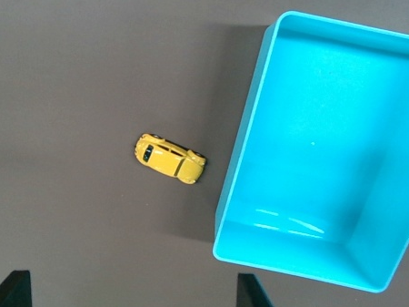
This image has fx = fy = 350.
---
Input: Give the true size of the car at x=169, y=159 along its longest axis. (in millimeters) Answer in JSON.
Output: {"value_mm": 107}
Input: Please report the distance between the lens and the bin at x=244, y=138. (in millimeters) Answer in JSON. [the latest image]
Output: {"value_mm": 419}
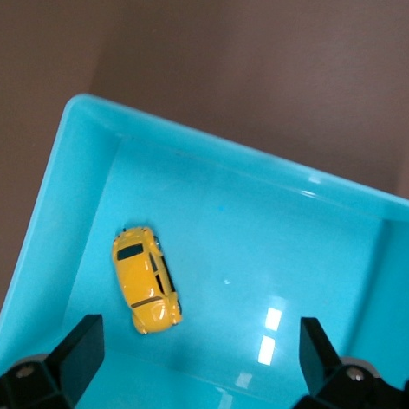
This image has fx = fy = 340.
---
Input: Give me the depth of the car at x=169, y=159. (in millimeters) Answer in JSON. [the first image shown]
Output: {"value_mm": 508}
